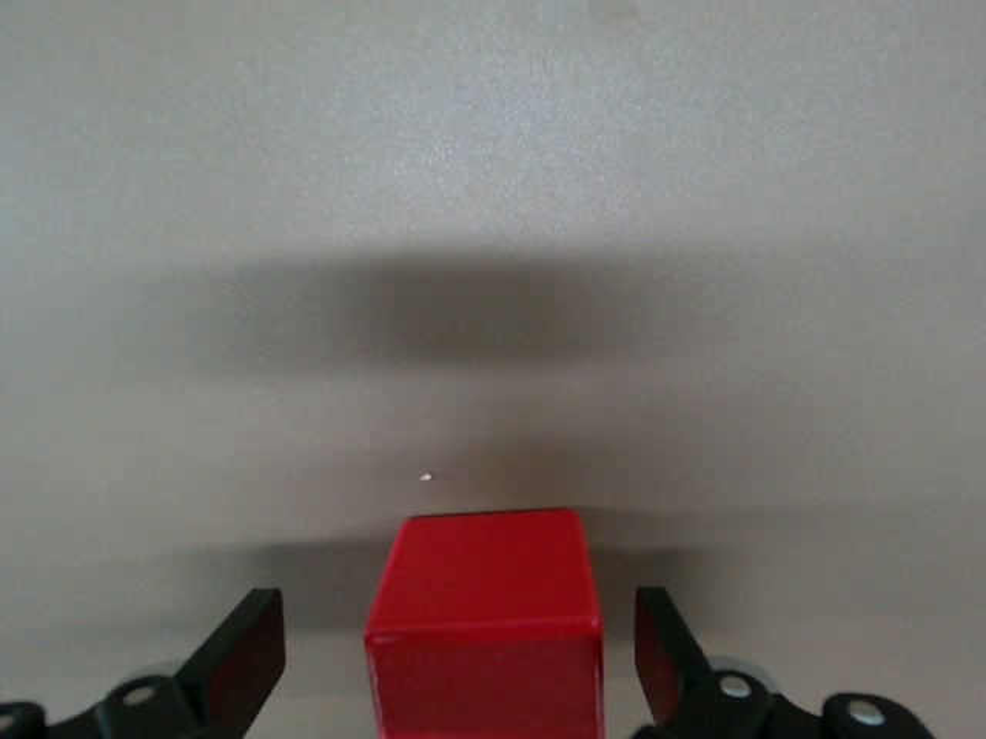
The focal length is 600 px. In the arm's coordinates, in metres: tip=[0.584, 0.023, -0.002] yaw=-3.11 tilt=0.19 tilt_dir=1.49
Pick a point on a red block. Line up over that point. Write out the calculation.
Red block: at (484, 635)
Where the gripper would land: (460, 601)
Gap right in the picture ≈ 0.009 m
Gap up in the picture ≈ 0.019 m, after correcting for the viewing angle (in raw pixels, the point is below the landing spot)
Picture right, in the arm's axes = (cos(yaw), sin(yaw)) = (cos(-3.11), sin(-3.11)) = (-1.000, -0.032)
Picture up, in the arm's axes = (-sin(yaw), cos(yaw)) = (0.032, -1.000)
Move = gap right × picture right + gap up × picture up = 0.009 × (-1.000, -0.032) + 0.019 × (0.032, -1.000) = (-0.008, -0.019) m
Goal = tip + move = (0.584, 0.023) + (-0.008, -0.019) = (0.576, 0.004) m
Length of the move = √((-0.008)² + (-0.019)²) = 0.021 m
Lined up before the move (within 0.02 m)? 0.021 ≥ 0.02, so no
